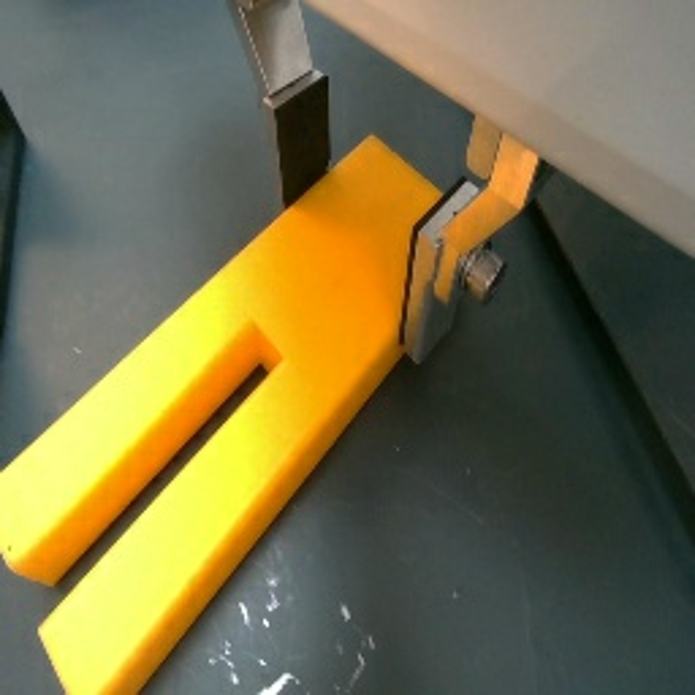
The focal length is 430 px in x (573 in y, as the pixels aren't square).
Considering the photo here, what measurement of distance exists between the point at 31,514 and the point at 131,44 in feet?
0.602

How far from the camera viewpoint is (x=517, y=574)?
12.3 centimetres

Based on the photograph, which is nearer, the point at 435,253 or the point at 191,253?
the point at 435,253

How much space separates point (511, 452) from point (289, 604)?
0.079 meters

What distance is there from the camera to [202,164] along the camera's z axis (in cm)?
18.4

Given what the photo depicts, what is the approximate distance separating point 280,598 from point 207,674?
0.075 ft

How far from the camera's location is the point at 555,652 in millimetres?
115

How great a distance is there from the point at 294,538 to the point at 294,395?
0.105ft

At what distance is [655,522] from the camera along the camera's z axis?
5.16 inches

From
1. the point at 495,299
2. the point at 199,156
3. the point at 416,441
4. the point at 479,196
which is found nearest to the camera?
the point at 479,196

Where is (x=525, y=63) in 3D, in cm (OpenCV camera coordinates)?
(2.8, -3.2, 6.3)

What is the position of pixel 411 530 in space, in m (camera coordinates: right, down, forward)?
(0.021, 0.041, 0.127)

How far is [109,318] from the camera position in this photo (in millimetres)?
151

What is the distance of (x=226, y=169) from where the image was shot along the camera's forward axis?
7.21 inches

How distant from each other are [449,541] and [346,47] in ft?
0.630

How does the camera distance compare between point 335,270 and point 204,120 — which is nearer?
point 335,270

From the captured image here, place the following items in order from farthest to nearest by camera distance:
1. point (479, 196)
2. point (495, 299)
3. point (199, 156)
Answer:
point (199, 156) > point (495, 299) > point (479, 196)

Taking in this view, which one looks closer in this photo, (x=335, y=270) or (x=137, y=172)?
(x=335, y=270)

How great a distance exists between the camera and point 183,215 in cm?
17.2

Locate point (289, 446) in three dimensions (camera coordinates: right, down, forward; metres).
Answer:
(-0.015, 0.022, 0.125)

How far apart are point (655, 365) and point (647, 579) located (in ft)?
0.164

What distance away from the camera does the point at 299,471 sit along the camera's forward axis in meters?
0.127

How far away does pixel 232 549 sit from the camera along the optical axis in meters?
0.117
